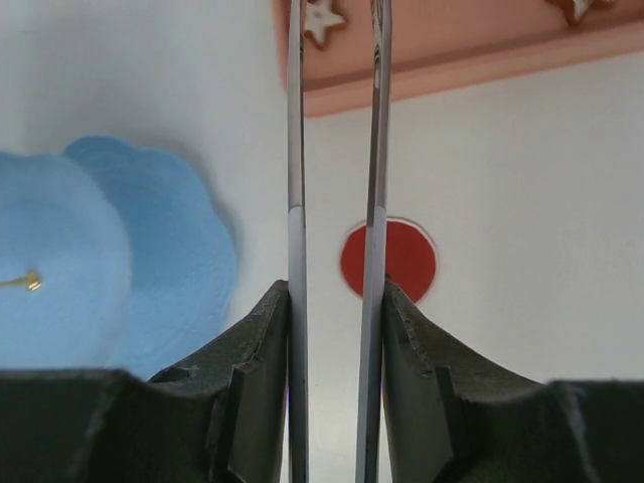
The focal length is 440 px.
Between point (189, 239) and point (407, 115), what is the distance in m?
0.234

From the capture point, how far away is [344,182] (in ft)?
1.287

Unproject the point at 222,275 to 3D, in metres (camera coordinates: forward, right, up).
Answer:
(0.410, -0.092, -0.031)

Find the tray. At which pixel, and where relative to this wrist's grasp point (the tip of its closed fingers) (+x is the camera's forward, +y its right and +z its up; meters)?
(516, 60), offset (0.178, 0.146, 0.157)

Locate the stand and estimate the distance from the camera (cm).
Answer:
(165, 231), 43.1 cm

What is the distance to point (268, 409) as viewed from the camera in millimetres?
94

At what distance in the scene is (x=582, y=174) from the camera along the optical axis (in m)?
0.346

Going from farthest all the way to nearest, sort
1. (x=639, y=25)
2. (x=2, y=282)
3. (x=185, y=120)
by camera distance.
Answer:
(x=185, y=120), (x=2, y=282), (x=639, y=25)

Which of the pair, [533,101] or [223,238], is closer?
[533,101]

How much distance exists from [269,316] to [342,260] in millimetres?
288

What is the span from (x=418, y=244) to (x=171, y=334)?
10.02 inches

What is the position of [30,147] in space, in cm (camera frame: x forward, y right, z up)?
(46.6, -30.5, 9.9)

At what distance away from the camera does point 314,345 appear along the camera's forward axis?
40.4cm

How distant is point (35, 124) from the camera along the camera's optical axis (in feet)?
1.523

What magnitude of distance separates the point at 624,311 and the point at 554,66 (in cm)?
20.9

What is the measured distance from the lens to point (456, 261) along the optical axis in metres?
0.372

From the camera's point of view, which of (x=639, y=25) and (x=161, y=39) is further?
(x=161, y=39)

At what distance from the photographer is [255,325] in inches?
4.03

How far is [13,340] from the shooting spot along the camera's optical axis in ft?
1.153
